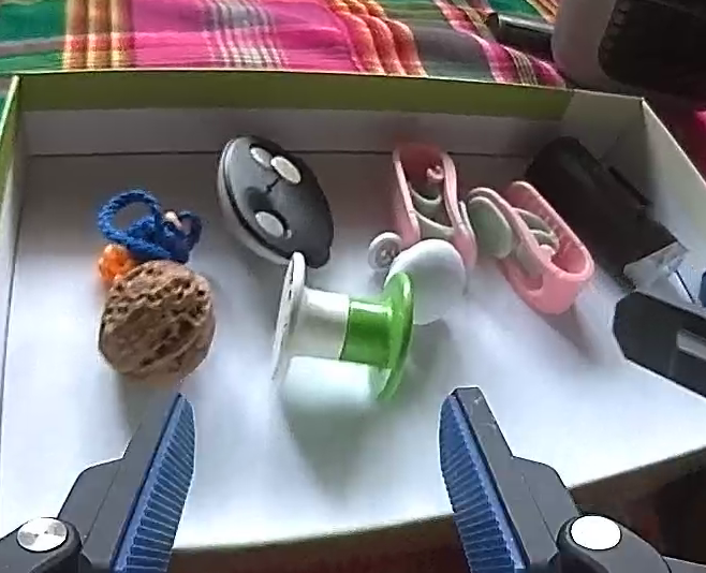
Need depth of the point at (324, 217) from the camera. 20 cm
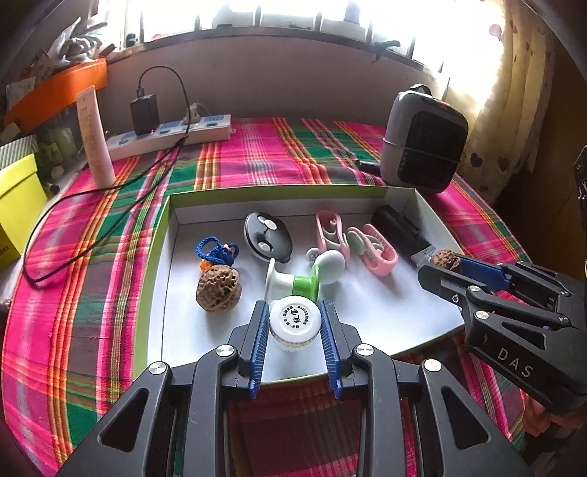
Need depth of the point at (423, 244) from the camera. 18 cm
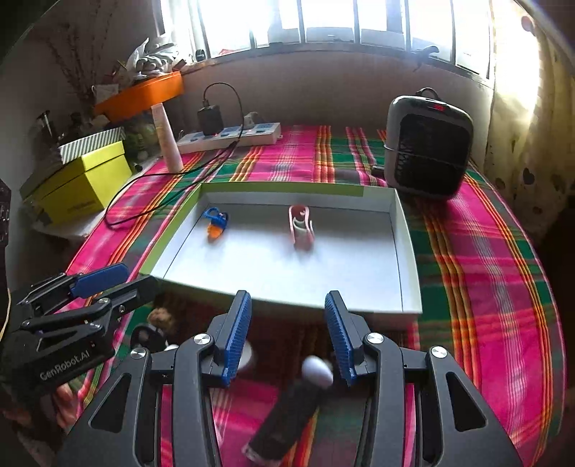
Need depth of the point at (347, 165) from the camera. 33 cm
